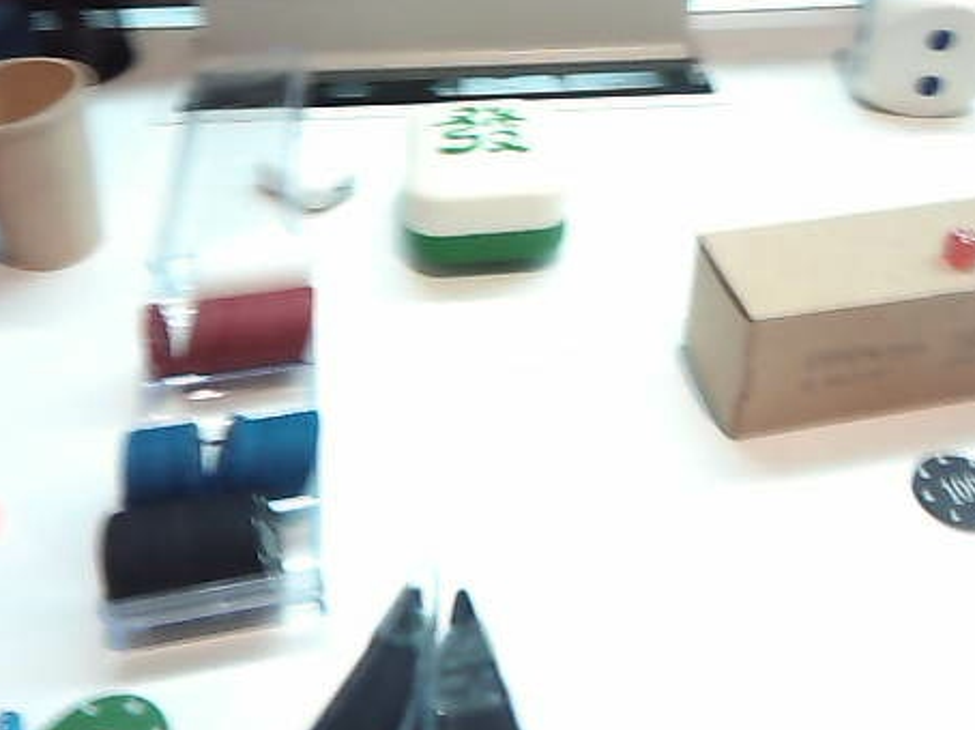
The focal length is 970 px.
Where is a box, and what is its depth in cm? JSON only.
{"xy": [825, 320], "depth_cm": 39.5}
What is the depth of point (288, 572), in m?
0.349
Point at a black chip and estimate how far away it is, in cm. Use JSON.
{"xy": [961, 492], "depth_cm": 39.9}
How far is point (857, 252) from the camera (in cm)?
42.4
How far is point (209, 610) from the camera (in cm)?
33.9
